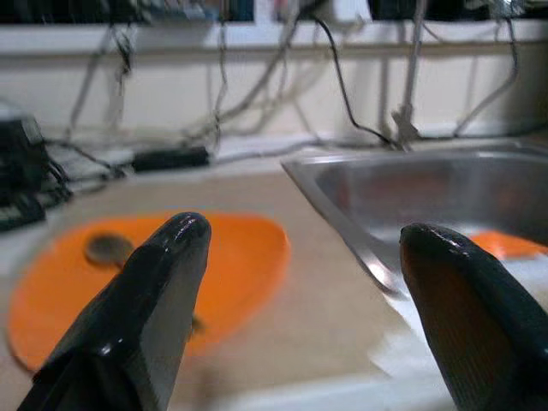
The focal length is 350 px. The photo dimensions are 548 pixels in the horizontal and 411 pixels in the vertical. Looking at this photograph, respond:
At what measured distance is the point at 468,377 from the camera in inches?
2.79

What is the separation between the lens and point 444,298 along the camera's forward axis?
79 millimetres

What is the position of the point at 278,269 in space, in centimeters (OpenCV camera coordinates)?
(0.1, 5.4, 30.0)

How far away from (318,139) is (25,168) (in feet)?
1.730

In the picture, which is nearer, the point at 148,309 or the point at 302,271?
the point at 148,309

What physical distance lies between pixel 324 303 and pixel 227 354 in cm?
8.8

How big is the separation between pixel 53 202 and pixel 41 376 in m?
0.515

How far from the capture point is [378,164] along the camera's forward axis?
26.46 inches

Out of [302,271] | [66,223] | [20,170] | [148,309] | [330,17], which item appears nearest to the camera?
[148,309]

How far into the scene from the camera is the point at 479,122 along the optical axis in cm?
80.1

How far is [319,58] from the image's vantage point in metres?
0.667

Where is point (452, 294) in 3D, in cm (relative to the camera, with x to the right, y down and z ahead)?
(3.8, 1.9, 7.5)

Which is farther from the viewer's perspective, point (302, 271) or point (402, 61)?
point (402, 61)

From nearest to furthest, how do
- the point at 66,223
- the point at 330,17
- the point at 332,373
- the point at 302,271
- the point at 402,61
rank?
the point at 332,373, the point at 302,271, the point at 66,223, the point at 330,17, the point at 402,61

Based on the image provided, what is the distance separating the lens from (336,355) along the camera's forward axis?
223 millimetres

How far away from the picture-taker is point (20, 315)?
0.810ft

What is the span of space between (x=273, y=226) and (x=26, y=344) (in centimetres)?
22.3

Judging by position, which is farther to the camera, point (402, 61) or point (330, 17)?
point (402, 61)

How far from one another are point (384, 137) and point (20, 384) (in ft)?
2.312

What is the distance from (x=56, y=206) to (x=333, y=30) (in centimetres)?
54.6

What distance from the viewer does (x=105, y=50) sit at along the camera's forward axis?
57.4 cm

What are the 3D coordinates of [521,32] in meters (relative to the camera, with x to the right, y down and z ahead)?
(0.515, -0.370, 0.720)

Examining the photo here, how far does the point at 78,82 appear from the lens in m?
0.601
